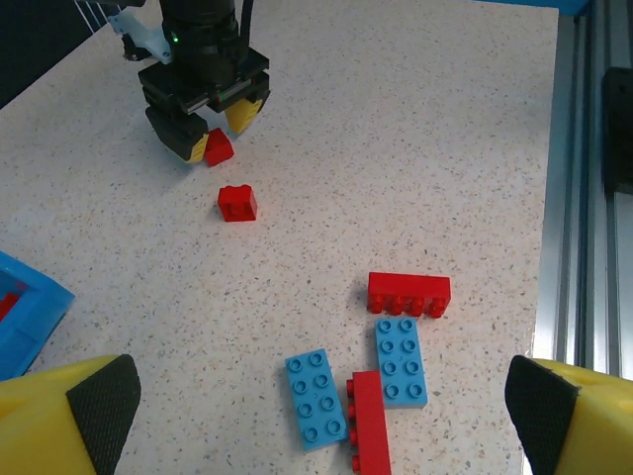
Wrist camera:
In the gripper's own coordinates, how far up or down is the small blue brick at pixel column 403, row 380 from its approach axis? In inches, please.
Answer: The TCP, moving up or down in the tool frame to center on the small blue brick at pixel column 403, row 380, needs to go 5.6 inches down.
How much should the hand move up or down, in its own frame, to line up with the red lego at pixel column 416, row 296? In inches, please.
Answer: The up/down move of the end effector in its own frame that lines it up with the red lego at pixel column 416, row 296 is 4.1 inches down.
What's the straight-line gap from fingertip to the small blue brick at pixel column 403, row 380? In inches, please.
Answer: The small blue brick at pixel column 403, row 380 is 8.0 inches away.
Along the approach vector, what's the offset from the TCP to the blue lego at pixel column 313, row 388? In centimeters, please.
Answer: Approx. 13.0 centimeters.
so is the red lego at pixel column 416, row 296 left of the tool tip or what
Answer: no
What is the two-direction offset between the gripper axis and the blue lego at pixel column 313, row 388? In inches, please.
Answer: The sideways and vertical offset from the gripper's axis to the blue lego at pixel column 313, row 388 is 0.2 inches left and 5.9 inches down.
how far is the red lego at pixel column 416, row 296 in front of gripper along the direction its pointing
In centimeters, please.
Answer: Roughly 17.8 centimeters ahead of the tips.
